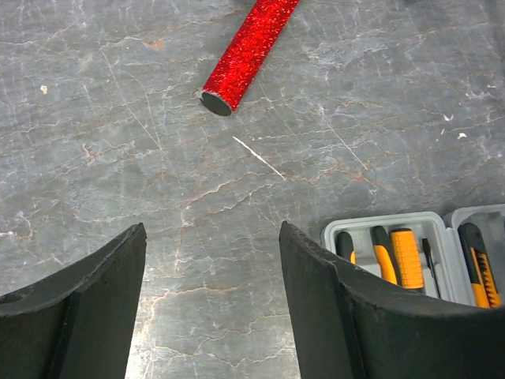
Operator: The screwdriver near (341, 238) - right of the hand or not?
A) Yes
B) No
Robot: A)
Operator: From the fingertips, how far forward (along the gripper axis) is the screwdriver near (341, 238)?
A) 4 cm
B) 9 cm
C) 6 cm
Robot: B)
